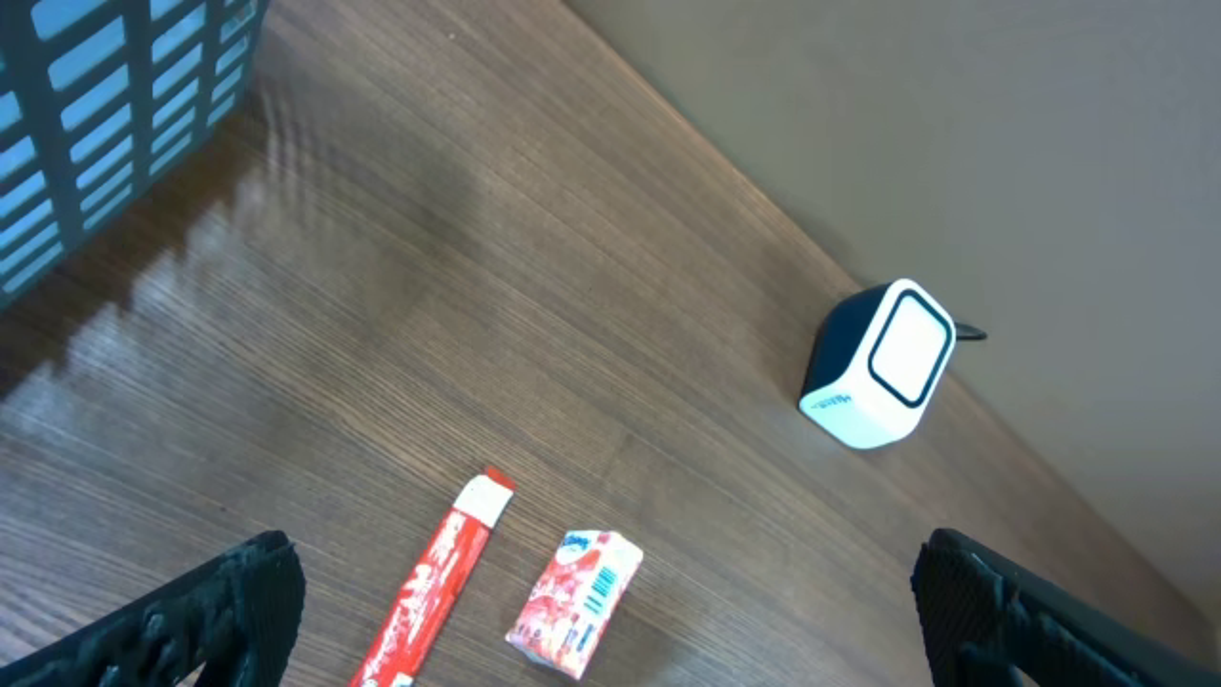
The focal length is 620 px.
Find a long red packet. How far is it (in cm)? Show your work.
Position in the image: (439, 575)
Edges: (412, 571), (456, 595)
Apparent size = √((456 - 412)² + (595 - 571)²) = 50 px
True size ≈ 2.7 cm
Depth = focal length × true size / apparent size = 620 × 2.7 / 50 = 33.5 cm
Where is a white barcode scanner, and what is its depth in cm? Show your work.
Position in the image: (884, 344)
Edges: (838, 438), (914, 284)
Apparent size = √((914 - 838)² + (438 - 284)²) = 172 px
True size ≈ 14.2 cm
Depth = focal length × true size / apparent size = 620 × 14.2 / 172 = 51.2 cm
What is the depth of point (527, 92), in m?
0.46
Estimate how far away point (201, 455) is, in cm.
29.6
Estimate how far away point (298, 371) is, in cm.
32.9
